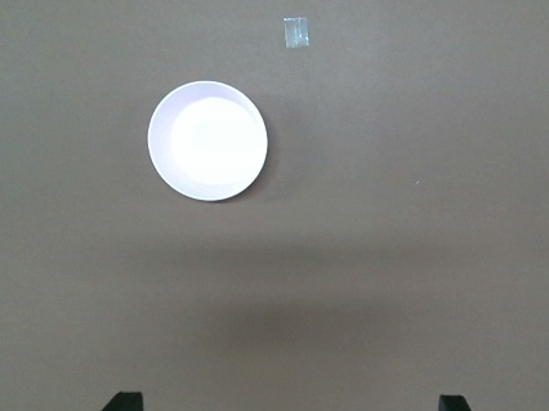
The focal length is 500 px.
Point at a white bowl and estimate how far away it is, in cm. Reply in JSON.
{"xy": [208, 132], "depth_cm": 54.2}
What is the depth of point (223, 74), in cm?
53.5
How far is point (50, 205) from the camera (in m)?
0.551
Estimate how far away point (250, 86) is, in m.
0.538
